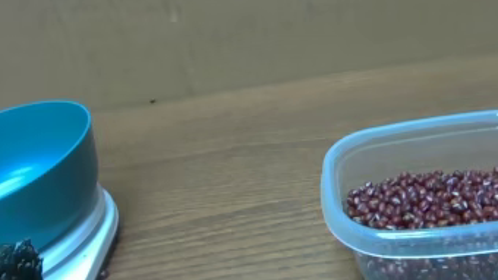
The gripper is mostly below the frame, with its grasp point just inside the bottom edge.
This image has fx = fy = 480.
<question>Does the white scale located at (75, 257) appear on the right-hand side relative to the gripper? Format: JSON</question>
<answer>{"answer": false}</answer>
